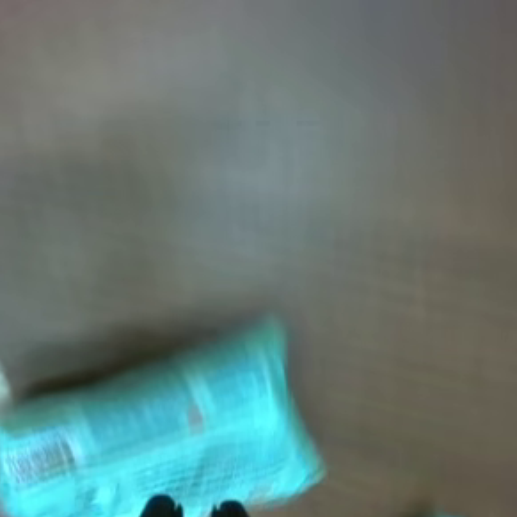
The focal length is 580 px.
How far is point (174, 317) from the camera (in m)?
0.24
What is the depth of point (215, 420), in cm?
22.5
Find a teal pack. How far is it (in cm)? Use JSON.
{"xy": [183, 432], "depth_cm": 22.4}
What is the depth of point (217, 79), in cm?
22.3
